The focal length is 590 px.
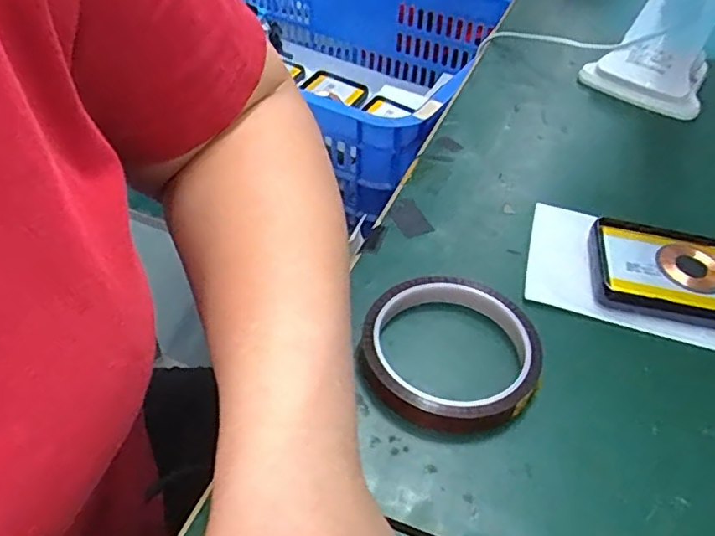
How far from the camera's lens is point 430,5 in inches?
34.98

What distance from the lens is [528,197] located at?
16.60 inches

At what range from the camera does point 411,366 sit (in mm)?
317

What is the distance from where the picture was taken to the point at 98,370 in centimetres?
20.2

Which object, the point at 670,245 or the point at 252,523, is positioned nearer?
the point at 252,523

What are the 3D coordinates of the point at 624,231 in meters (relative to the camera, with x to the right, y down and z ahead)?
(0.175, -0.024, 0.375)

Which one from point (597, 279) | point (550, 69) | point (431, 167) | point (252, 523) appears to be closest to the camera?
point (252, 523)

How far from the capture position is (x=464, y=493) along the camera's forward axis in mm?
259

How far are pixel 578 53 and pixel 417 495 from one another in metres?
0.472

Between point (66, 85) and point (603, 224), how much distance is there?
0.319 metres

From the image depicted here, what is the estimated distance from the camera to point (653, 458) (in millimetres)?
278

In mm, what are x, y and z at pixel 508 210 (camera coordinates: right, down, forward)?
(106, -40, 407)

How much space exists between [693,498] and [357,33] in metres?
0.892

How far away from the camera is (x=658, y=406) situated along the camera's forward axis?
0.297 m

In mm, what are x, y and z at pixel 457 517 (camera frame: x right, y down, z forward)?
(43, 108, 252)

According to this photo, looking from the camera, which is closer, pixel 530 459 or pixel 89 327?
pixel 89 327

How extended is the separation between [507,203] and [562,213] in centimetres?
3.9

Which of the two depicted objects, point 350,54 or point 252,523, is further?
point 350,54

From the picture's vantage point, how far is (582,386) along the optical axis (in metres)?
0.308

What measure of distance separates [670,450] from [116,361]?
0.255 metres

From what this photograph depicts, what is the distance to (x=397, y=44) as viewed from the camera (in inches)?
37.31

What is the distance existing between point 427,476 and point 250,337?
10.5 centimetres

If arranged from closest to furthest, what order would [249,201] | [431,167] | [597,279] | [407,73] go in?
1. [249,201]
2. [597,279]
3. [431,167]
4. [407,73]
